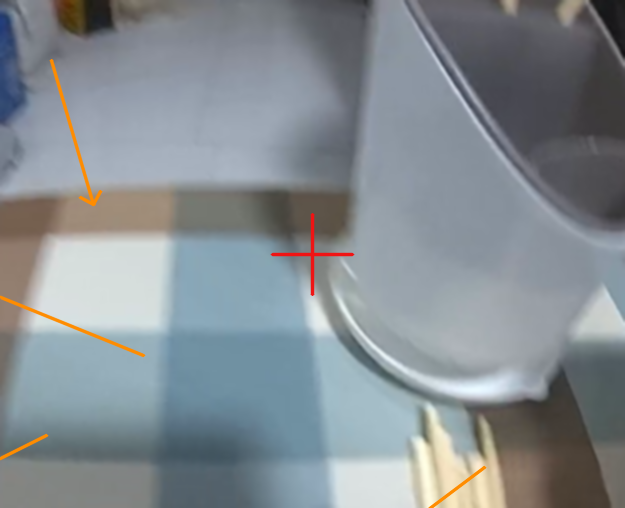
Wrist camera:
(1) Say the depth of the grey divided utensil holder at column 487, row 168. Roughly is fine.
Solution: Approximately 6 inches.
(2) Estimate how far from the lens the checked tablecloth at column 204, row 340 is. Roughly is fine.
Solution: Its depth is about 9 inches.
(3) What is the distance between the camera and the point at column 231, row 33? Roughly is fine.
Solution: I'd estimate 67 inches.
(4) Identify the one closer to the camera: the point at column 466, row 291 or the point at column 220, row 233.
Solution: Looks like the point at column 466, row 291.
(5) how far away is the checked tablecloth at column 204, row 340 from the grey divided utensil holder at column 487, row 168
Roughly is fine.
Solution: That's roughly 5 inches.
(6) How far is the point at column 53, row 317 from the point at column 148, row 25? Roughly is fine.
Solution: About 70 inches.
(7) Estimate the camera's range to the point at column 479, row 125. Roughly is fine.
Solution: Roughly 5 inches.
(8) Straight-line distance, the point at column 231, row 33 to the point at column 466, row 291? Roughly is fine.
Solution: Approximately 68 inches.
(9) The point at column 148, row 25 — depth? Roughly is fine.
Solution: The point at column 148, row 25 sits about 67 inches away.
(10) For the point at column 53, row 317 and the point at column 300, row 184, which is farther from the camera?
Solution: Probably the point at column 300, row 184.
